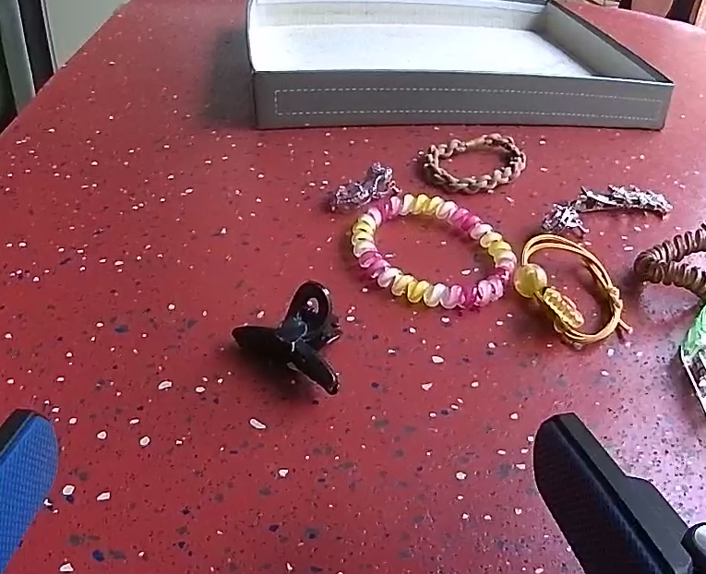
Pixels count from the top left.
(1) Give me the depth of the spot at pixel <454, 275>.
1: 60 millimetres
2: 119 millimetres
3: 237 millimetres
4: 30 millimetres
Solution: 3: 237 millimetres
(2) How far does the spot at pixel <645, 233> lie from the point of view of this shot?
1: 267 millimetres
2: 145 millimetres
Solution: 1: 267 millimetres
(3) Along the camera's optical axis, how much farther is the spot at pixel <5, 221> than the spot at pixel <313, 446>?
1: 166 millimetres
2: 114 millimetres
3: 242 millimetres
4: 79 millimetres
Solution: 4: 79 millimetres
